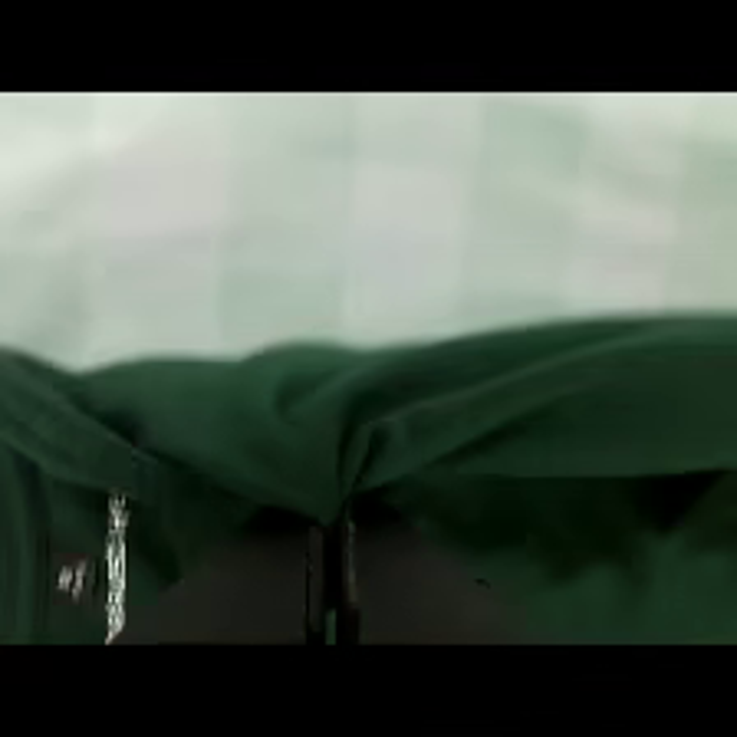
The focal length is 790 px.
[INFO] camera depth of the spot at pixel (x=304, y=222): 24.0cm.
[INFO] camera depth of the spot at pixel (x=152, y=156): 22.6cm.
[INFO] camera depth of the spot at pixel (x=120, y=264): 23.1cm.
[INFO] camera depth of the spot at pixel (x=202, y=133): 22.7cm.
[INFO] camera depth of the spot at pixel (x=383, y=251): 24.7cm.
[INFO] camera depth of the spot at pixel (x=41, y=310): 22.9cm.
